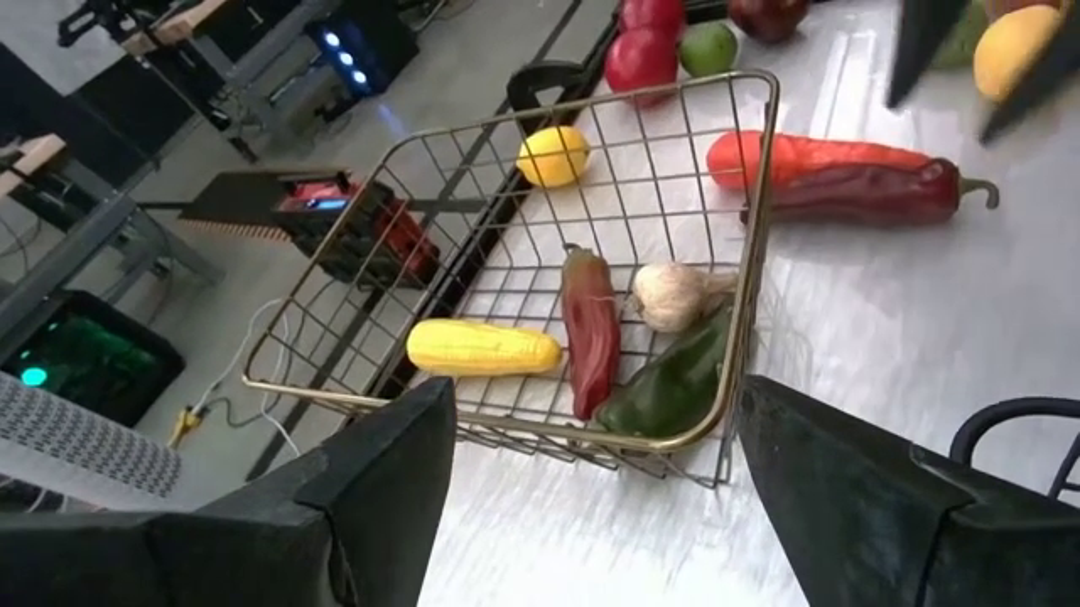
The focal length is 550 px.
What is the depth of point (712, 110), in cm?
49.1
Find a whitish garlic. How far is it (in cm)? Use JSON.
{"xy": [670, 294], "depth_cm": 32.9}
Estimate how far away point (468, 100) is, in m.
2.80
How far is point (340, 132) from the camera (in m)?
3.29
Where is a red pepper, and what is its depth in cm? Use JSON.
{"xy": [586, 339], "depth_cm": 34.1}
